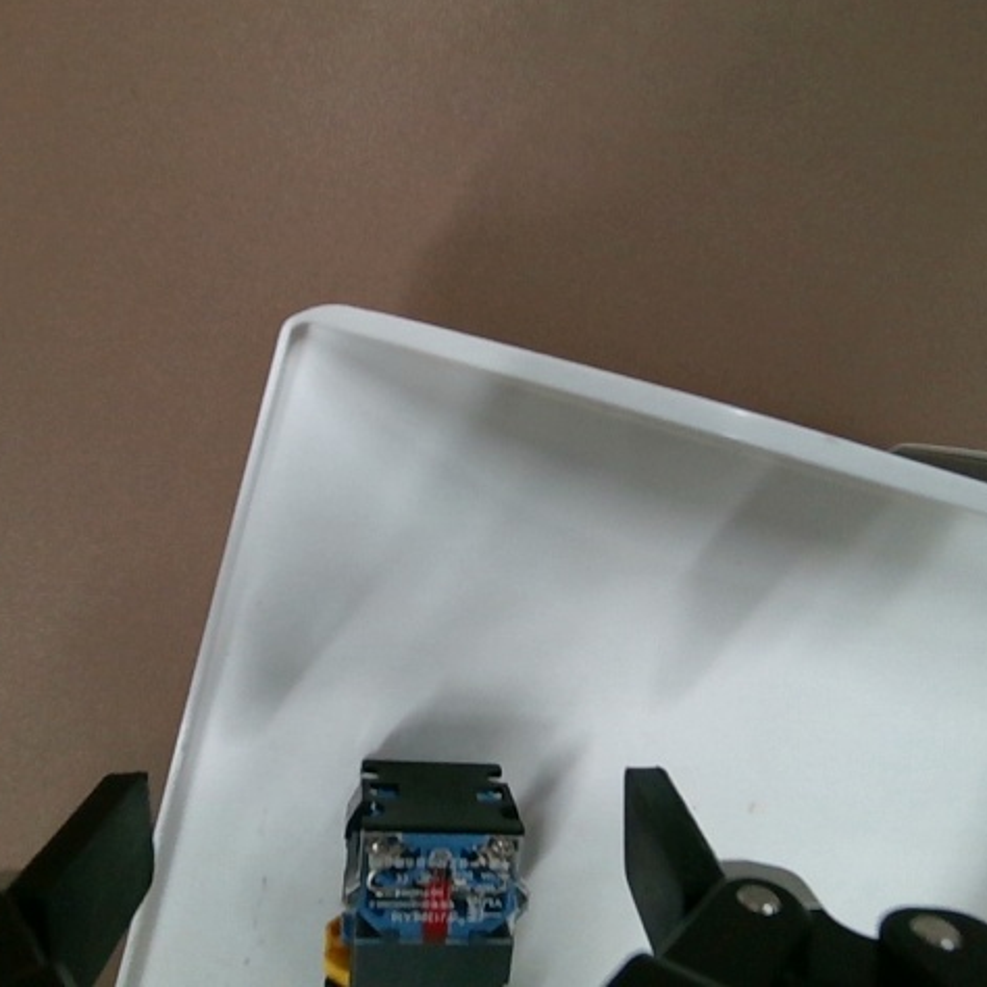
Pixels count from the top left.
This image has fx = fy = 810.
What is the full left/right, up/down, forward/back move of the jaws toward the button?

right: 0.4 in, down: 0.7 in and back: 0.2 in

